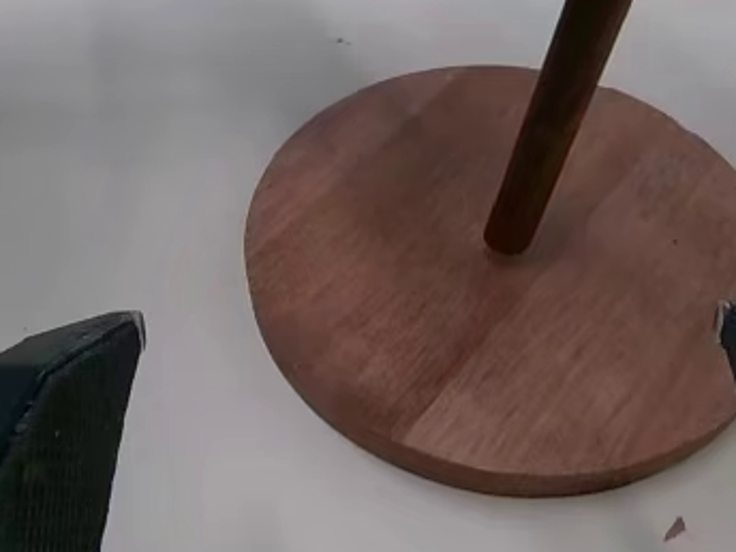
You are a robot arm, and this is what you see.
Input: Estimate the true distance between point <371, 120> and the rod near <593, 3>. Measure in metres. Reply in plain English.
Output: Roughly 0.099 meters in a straight line.
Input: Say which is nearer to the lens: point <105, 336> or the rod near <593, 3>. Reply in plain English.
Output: Point <105, 336> is closer to the camera.
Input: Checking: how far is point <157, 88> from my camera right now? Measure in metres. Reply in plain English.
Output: Close to 0.271 meters.
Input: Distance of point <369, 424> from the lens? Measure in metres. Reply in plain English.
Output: Roughly 0.185 meters.
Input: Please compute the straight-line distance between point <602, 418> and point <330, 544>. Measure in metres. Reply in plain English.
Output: Looks like 0.065 meters.
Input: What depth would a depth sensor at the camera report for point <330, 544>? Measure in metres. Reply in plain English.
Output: Close to 0.179 meters.
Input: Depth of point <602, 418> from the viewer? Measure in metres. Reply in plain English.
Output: Depth: 0.185 meters.
